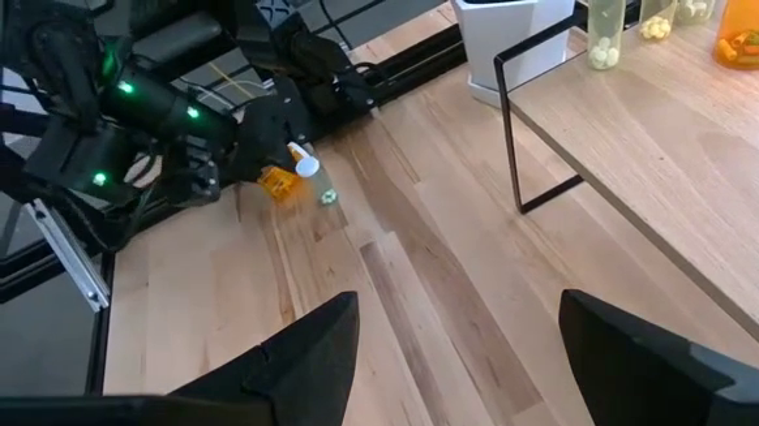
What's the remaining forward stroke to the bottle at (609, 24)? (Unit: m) Roughly 0.215 m ahead of the tips.
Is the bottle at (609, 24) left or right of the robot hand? Right, that's it.
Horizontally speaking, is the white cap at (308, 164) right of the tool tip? No
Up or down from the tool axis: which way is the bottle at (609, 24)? Move the gripper up.
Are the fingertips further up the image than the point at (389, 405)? Yes.
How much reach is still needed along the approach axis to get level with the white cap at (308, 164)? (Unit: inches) 14.9 in along the approach axis.
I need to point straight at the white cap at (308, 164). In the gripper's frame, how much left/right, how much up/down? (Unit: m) It's 0.144 m left and 0.039 m down.
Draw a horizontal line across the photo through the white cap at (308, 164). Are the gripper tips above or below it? The gripper tips appear below the white cap at (308, 164) in the photo.
